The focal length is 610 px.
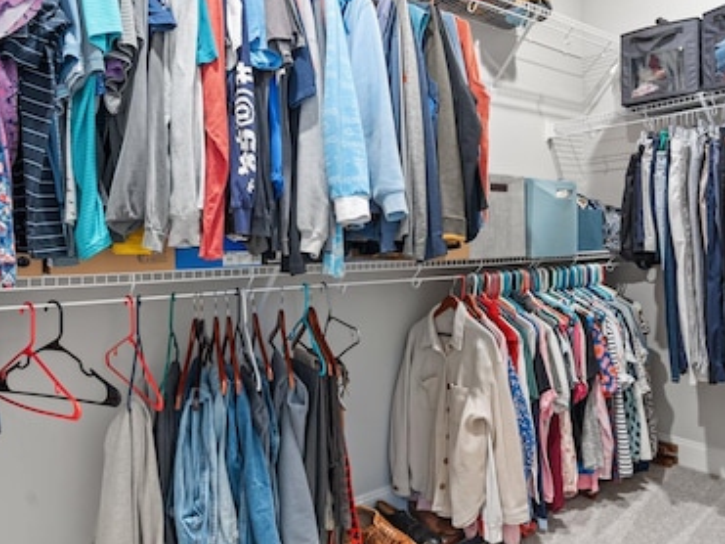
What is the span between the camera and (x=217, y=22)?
1.48 m

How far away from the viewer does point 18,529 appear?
1.85m

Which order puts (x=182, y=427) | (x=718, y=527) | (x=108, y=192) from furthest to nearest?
(x=718, y=527) → (x=182, y=427) → (x=108, y=192)

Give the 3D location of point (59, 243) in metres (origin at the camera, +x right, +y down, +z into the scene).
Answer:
(-0.62, -0.06, 1.40)

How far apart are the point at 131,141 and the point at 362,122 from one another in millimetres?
562

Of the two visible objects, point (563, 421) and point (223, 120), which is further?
point (563, 421)

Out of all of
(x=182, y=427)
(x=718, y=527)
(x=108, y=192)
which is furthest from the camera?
(x=718, y=527)

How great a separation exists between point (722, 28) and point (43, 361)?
2633 mm

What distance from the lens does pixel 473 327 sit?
7.05 ft

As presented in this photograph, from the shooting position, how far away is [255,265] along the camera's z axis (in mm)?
1817

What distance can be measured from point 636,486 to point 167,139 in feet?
7.76

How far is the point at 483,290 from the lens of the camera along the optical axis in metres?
2.36

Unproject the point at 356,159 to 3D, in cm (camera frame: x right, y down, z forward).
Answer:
(-1, -29, 157)

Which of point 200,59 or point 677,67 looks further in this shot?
point 677,67

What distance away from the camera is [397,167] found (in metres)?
1.64

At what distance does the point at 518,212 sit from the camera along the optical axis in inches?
92.2

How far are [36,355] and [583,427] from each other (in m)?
1.87

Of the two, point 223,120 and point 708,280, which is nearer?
point 223,120

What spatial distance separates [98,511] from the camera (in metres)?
1.91

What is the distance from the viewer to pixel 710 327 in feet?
7.31

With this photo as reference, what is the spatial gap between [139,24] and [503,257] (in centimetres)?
146

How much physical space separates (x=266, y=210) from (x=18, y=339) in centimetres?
82

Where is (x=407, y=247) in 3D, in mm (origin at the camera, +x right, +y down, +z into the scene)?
(134, -70, 1736)
